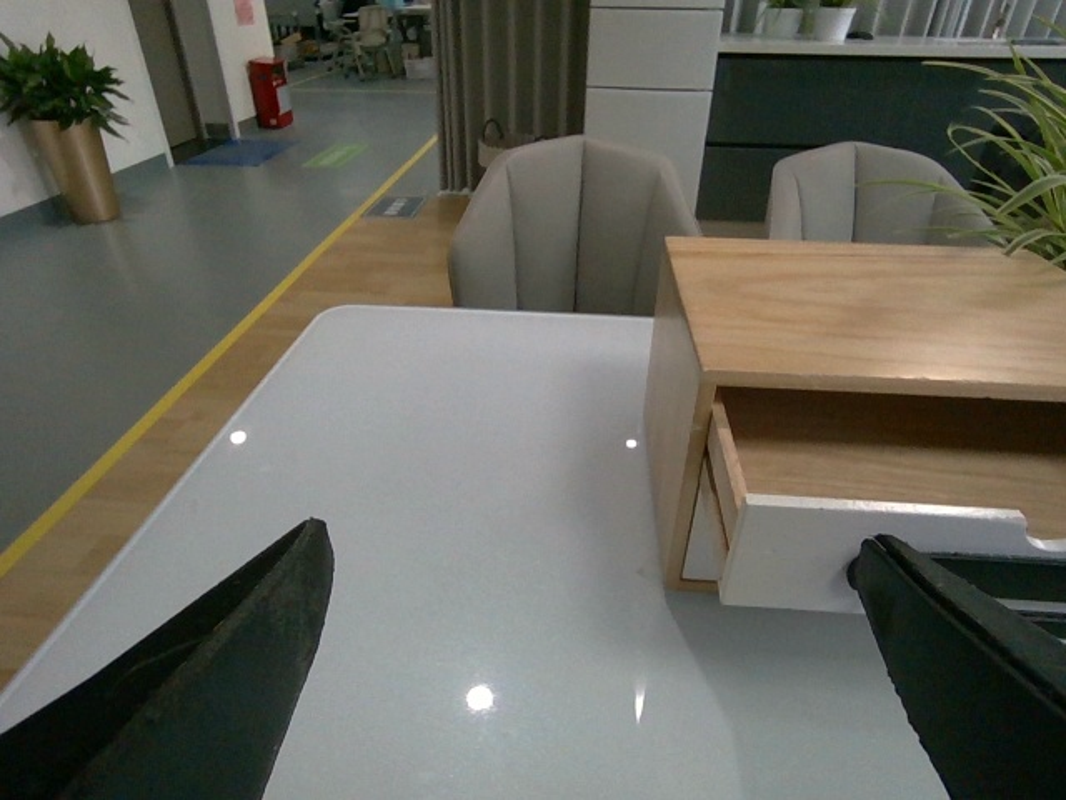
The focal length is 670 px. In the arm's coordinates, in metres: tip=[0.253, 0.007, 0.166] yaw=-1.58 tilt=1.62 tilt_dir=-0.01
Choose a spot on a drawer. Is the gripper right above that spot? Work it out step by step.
Drawer: at (790, 555)
Spot straight below the gripper: below the image
Error right in the image ~ 0.133 m
Error up in the image ~ 0.197 m
Image right, in the arm's axes = (cos(yaw), sin(yaw)) = (cos(-1.58), sin(-1.58)) = (-0.009, -1.000)
Image up, in the arm's axes = (-sin(yaw), cos(yaw)) = (1.000, -0.009)
Move = error right * image right + error up * image up = 0.133 * (-0.009, -1.000) + 0.197 * (1.000, -0.009) = (0.196, -0.135) m
New position = tip + move = (0.253, 0.007) + (0.196, -0.135) = (0.449, -0.128) m
Distance to move = sqrt(0.196**2 + (-0.135)**2) = 0.238 m
Lined up (within 0.02 m)? 0.238 >= 0.02, so no
